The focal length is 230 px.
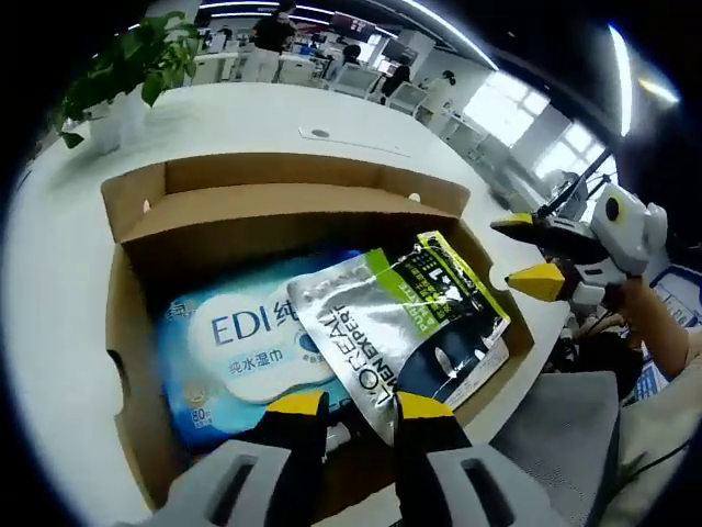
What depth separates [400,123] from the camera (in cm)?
74.8

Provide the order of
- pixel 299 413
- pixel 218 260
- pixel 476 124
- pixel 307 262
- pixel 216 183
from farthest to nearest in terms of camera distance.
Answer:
pixel 476 124 → pixel 216 183 → pixel 307 262 → pixel 218 260 → pixel 299 413

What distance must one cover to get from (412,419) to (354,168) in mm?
303

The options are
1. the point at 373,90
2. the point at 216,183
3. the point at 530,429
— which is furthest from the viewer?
the point at 373,90

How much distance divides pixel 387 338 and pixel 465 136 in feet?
16.071

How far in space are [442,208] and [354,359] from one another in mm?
201

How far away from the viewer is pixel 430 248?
0.202 metres

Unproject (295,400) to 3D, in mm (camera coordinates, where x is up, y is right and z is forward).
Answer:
(-50, -29, 90)

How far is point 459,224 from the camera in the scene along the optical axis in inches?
8.75

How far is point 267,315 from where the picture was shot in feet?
0.434

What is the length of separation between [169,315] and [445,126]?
4.833 meters

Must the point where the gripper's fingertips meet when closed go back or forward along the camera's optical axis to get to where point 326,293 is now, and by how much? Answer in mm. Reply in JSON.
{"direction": "forward", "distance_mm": 24}

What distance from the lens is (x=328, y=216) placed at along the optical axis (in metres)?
0.149

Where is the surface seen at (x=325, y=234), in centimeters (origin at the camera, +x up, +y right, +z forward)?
(3.7, -2.6, 16.1)

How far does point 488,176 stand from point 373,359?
9.932 ft

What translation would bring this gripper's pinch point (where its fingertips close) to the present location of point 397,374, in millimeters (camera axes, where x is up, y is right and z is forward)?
(-2, 24, 6)

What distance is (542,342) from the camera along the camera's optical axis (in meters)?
0.347

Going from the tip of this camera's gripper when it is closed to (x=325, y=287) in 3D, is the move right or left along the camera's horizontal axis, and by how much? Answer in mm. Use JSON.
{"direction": "left", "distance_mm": 21}

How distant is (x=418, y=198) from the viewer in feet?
0.895

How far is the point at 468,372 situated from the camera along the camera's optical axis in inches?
5.74

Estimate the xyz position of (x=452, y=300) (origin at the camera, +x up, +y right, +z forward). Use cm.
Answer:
(-1.1, 7.2, 17.5)

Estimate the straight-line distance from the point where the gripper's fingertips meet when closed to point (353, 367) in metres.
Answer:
0.005

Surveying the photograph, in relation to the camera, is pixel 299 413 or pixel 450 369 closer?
pixel 299 413

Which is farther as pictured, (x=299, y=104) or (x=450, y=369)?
(x=299, y=104)

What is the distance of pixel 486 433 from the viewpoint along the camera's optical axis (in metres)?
0.199

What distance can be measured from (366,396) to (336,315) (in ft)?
0.172

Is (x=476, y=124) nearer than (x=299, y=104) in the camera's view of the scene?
No
